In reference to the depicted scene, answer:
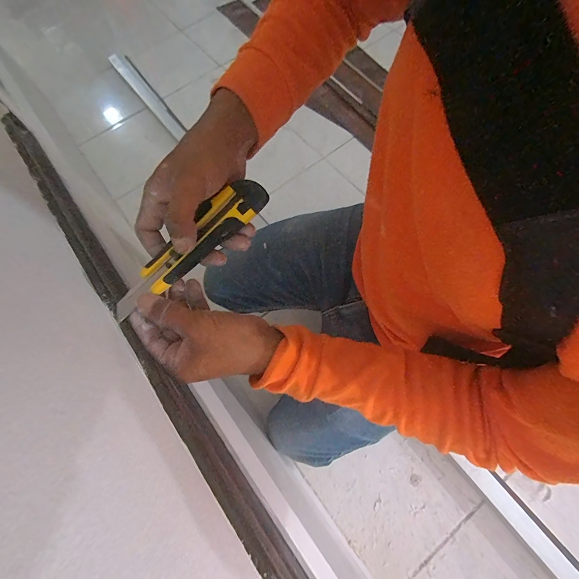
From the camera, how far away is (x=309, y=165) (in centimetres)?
96.4

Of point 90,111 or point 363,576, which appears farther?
point 90,111

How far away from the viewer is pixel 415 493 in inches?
25.02

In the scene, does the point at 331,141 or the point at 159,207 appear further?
the point at 331,141

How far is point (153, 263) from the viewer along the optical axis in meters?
0.291

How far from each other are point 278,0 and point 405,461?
78.5cm

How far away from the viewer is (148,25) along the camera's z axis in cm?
161.6

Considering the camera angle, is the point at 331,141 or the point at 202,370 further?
the point at 331,141

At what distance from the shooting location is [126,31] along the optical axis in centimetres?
158.0

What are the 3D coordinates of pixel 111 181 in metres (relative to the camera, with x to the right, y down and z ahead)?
(-0.578, -0.350, 1.004)

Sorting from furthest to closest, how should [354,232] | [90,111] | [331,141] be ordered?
[90,111] > [331,141] > [354,232]

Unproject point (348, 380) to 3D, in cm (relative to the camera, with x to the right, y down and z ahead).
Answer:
(5.2, 8.1, 27.4)

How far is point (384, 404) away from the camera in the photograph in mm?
272

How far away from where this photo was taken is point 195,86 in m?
1.117

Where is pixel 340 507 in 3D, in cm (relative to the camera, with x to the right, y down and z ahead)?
(10.6, 45.5, 64.6)

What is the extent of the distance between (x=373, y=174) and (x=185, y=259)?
0.206 meters

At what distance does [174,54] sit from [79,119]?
47.9 centimetres

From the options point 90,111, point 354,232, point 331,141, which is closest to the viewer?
point 354,232

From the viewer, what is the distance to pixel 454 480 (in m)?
0.630

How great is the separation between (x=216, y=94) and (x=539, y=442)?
0.383 meters

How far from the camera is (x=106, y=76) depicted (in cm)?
120.0

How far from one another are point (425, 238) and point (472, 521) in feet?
2.151
